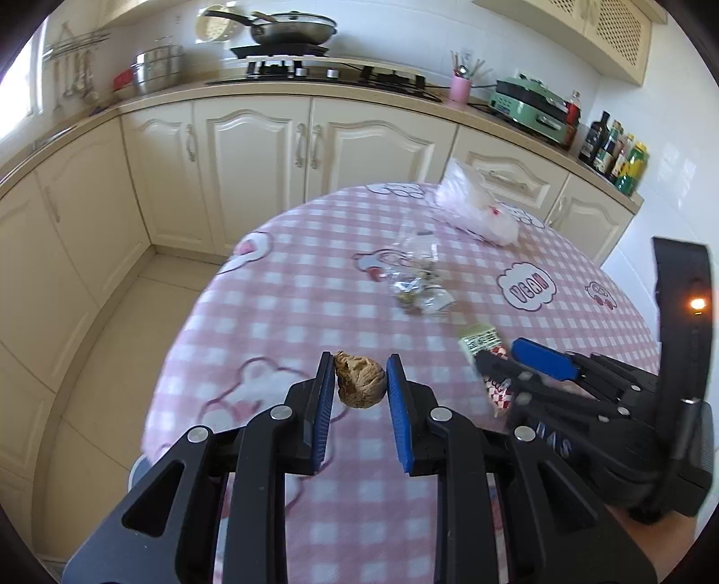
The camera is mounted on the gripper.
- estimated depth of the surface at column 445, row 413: 77 mm.
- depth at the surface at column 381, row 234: 265 mm.
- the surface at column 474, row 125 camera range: 607 mm.
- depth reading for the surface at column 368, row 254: 243 mm.
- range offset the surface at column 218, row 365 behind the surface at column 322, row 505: 43 mm.
